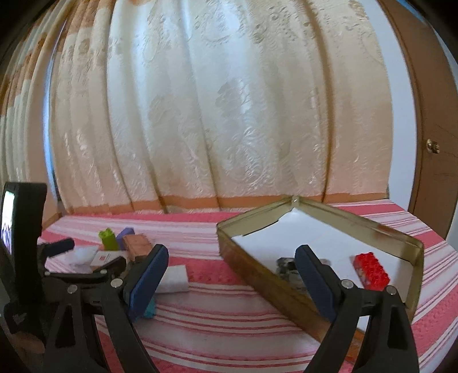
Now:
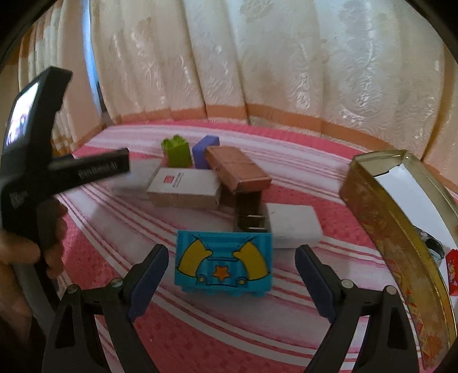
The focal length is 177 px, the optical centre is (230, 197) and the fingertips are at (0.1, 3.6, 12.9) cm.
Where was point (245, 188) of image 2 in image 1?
[141, 260]
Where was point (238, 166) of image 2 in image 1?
[138, 247]
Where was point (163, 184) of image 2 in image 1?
[99, 261]
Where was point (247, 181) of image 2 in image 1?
[141, 255]
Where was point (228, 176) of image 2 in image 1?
[131, 253]
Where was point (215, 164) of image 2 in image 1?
[126, 247]
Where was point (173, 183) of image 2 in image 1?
[105, 260]
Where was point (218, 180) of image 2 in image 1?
[129, 257]
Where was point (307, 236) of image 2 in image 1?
[177, 283]
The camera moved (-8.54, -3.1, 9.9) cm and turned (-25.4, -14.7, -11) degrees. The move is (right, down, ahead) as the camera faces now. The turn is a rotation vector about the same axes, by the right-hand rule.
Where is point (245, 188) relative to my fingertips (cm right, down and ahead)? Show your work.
Same point in image 1: (141, 260)
Lens distortion: too large to triangulate
Depth by eye ≈ 16.0 cm
Right of the camera = (x − centre x) × depth ÷ focal length = (245 − 230) × 16.0 ÷ 177 = 1.4 cm
Down from the camera = (y − centre y) × depth ÷ focal length = (188 − 197) × 16.0 ÷ 177 = -0.8 cm
Offset = (right, down, depth) − fingertips = (1.4, -0.8, 16.0) − (0.1, 3.6, 12.9) = (1.3, -4.4, 3.1) cm
If I closed now, would that point be between the fingertips? no
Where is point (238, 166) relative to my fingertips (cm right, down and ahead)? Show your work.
Same point in image 1: (138, 247)
Lens distortion: too large to triangulate
Depth by eye ≈ 17.2 cm
Right of the camera = (x − centre x) × depth ÷ focal length = (238 − 230) × 17.2 ÷ 177 = 0.8 cm
Down from the camera = (y − centre y) × depth ÷ focal length = (166 − 197) × 17.2 ÷ 177 = -3.0 cm
Offset = (right, down, depth) − fingertips = (0.8, -3.0, 17.2) − (0.1, 3.6, 12.9) = (0.7, -6.6, 4.3) cm
If I closed now, would that point be between the fingertips? no
